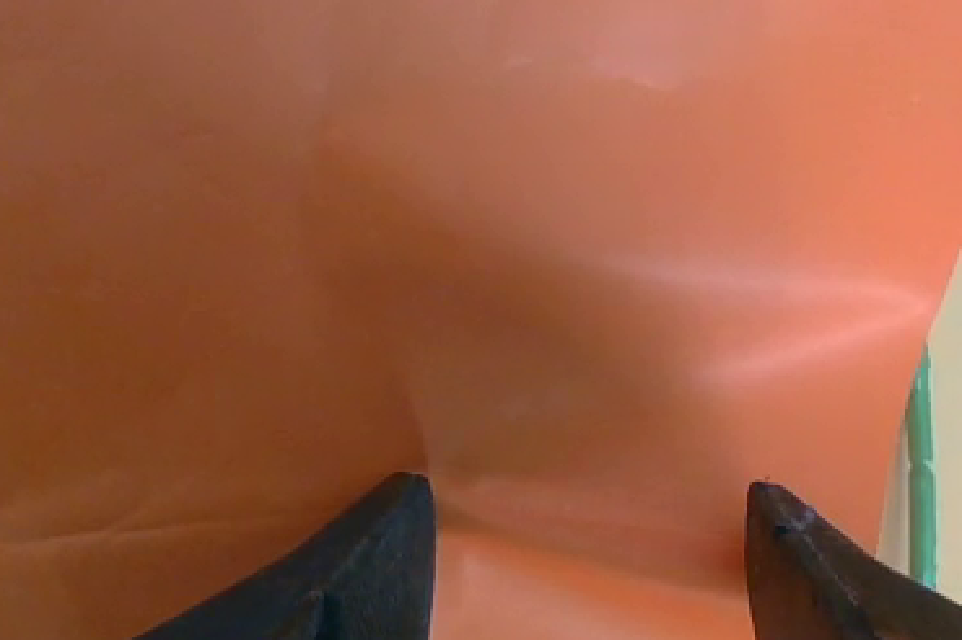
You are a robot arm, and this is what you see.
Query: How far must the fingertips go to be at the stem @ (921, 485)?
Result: About 10 centimetres.
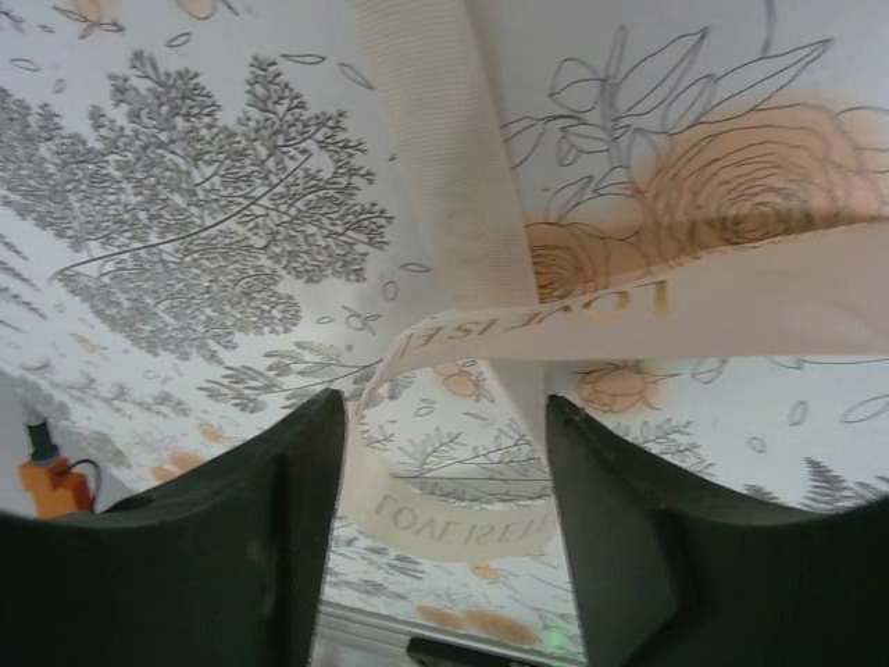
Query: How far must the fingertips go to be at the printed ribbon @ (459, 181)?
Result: About 6 centimetres.
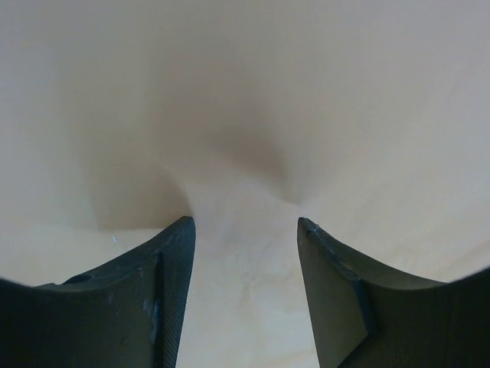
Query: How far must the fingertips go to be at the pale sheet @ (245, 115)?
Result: About 5 centimetres.
